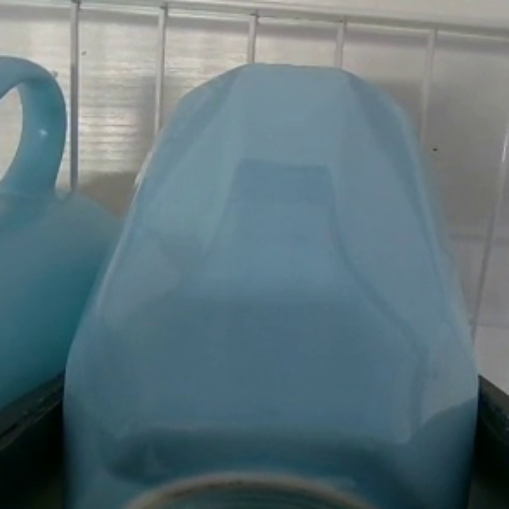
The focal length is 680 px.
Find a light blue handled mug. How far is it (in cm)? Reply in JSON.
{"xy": [270, 376], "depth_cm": 10.4}
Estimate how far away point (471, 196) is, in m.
0.249
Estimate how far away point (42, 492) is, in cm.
11.1
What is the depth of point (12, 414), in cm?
11.1
